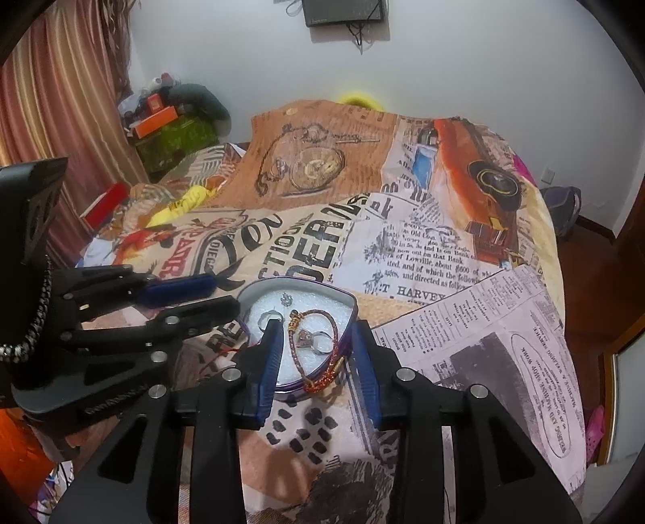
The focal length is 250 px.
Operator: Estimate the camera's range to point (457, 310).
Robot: 200mm
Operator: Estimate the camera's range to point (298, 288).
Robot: 214mm
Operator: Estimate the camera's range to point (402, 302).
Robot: 217mm
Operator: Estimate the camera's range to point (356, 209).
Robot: 330mm
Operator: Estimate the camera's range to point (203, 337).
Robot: 206mm
